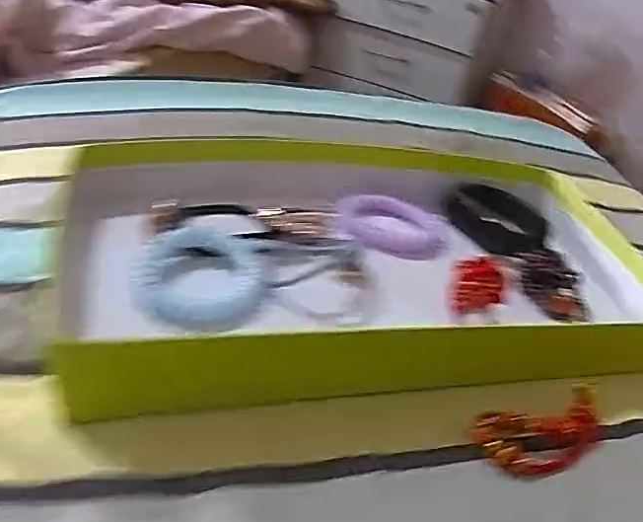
Compared with the lime-green tray at pixel (363, 362), the point at (172, 173) is farther from the lens by 10.1 centimetres.
Looking through the camera, the point at (638, 520) is about 18.5 centimetres away.
The direct distance between the lime-green tray at pixel (363, 362) and the point at (371, 426) works out to 2.3 centimetres.
